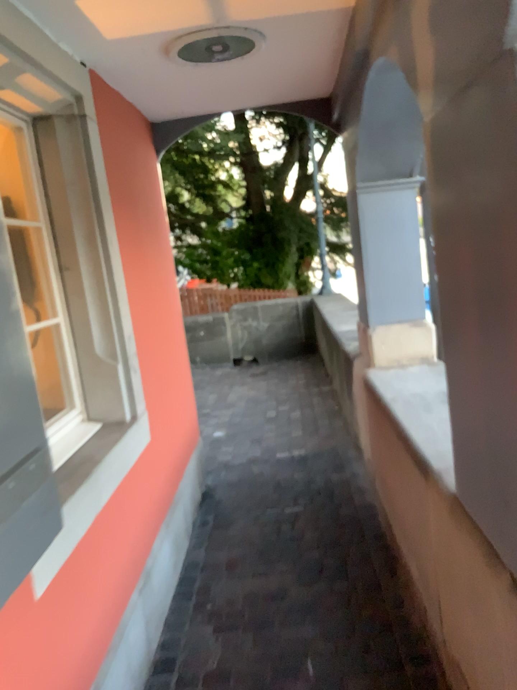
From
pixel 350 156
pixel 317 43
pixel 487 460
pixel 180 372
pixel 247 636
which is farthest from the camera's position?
pixel 180 372

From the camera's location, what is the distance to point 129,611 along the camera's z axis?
6.42 ft

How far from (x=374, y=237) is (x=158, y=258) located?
110 cm

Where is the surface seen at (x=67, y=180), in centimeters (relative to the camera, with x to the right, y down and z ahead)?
(-72, -59, 219)

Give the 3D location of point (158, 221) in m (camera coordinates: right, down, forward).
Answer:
(-0.49, -0.59, 2.92)

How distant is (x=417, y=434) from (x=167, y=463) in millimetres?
1305

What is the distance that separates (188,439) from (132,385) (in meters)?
1.10

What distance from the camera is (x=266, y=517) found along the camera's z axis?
3.08m

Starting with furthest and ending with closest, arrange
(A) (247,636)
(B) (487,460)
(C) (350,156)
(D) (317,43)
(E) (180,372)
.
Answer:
(E) (180,372) > (C) (350,156) > (D) (317,43) > (A) (247,636) > (B) (487,460)

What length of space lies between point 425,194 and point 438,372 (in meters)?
1.70

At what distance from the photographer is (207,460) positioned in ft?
13.3

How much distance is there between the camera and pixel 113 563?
189 cm

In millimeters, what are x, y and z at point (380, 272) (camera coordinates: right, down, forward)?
(636, -338, 3016)

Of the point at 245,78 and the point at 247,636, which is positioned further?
the point at 245,78

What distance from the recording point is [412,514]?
198 cm

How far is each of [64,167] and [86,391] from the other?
2.79ft

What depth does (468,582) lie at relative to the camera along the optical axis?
53.6 inches

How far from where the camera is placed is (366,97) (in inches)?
93.9

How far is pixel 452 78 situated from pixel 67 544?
1.43 m

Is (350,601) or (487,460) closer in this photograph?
(487,460)

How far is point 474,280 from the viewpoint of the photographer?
3.78 ft

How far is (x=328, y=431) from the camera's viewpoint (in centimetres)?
441

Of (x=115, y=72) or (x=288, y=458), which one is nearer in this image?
(x=115, y=72)
